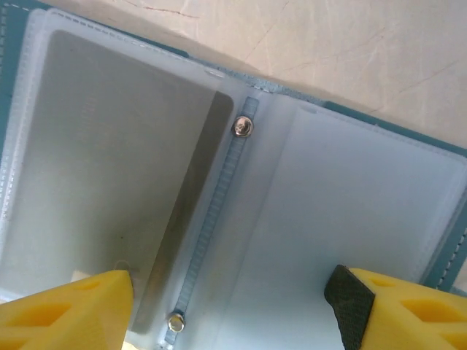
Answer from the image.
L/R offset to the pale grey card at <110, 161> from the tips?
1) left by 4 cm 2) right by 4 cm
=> 1) left by 4 cm
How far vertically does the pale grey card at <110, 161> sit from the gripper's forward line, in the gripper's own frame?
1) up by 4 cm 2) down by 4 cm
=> 1) up by 4 cm
